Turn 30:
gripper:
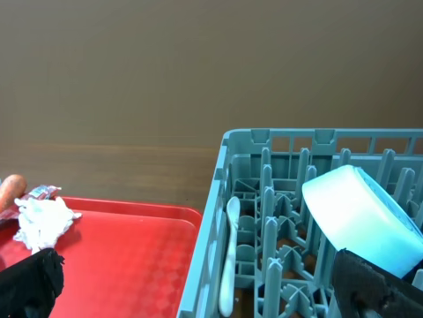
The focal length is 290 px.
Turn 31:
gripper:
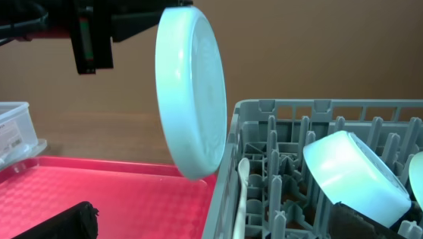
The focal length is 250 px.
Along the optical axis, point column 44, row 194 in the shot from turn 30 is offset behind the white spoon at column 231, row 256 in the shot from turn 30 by 148 millimetres.
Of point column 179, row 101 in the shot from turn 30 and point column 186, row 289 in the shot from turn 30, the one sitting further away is point column 179, row 101 in the shot from turn 30.
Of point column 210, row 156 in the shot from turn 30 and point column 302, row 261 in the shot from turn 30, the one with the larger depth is point column 210, row 156 in the shot from turn 30.
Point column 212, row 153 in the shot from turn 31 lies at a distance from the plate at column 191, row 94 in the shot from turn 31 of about 70 millimetres.
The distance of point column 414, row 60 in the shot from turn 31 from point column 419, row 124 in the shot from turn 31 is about 224 millimetres.
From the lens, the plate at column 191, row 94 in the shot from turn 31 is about 193 millimetres away.
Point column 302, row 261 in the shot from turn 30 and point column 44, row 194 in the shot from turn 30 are 401 millimetres apart.
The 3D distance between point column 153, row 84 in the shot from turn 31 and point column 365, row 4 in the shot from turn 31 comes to 519 millimetres.
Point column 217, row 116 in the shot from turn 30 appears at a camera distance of 627 millimetres.
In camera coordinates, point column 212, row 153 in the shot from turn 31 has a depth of 238 millimetres.
